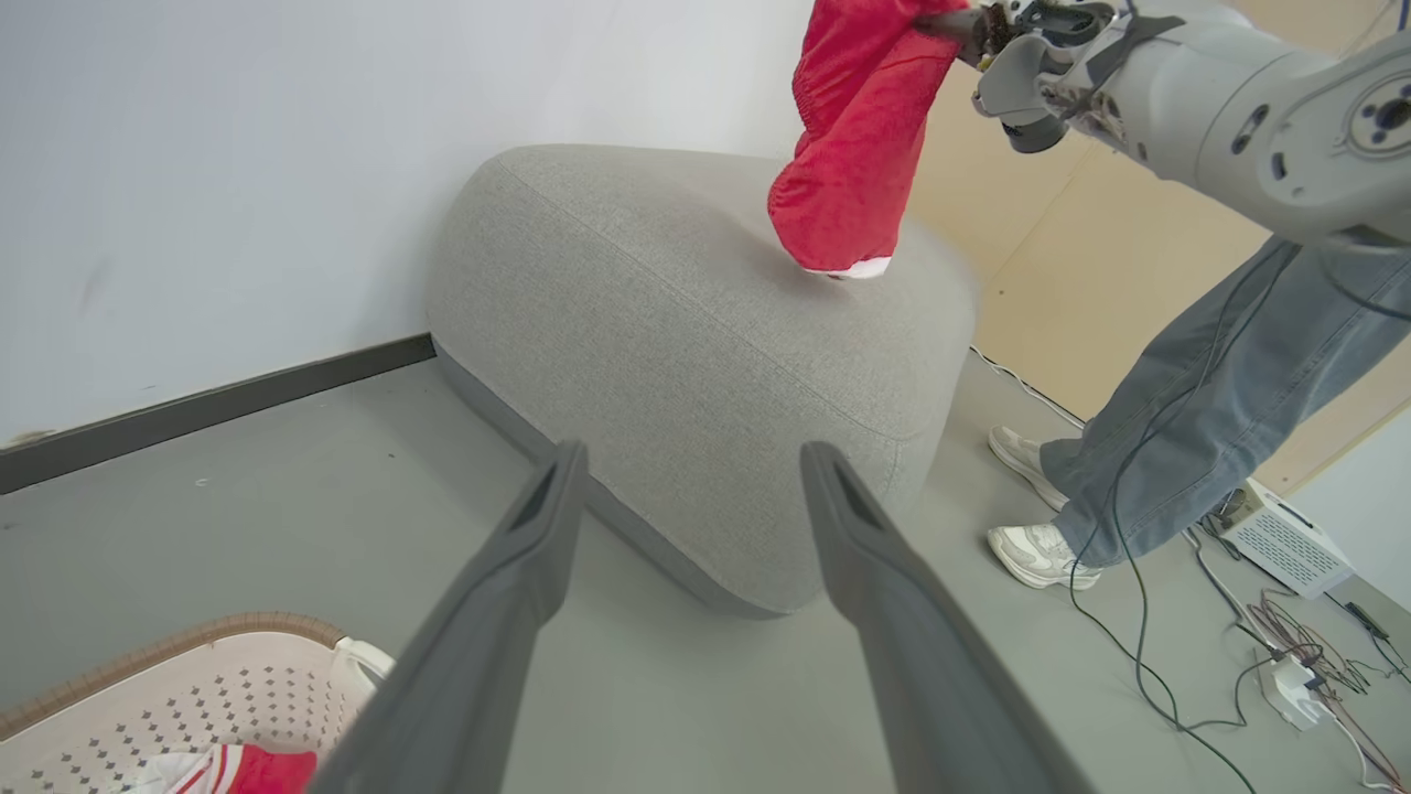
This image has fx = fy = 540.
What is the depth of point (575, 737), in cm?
47.7
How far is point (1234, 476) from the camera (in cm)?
78.7
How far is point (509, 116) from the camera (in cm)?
59.7
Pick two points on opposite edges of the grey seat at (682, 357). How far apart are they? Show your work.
Physical span ≈ 54.8 cm
Edge pixels: (434, 249), (929, 466)
Span in pixels = √((929 - 434)² + (466 - 249)²) = 540 px
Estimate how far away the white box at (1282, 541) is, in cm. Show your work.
Physical span ≈ 18.9 cm
Edge pixels: (1262, 571), (1302, 514)
Span in pixels = √((1302 - 1262)² + (571 - 514)²) = 70 px
Depth = focal length × physical span / span in pixels = 540 × 18.9 / 70 = 145.8 cm
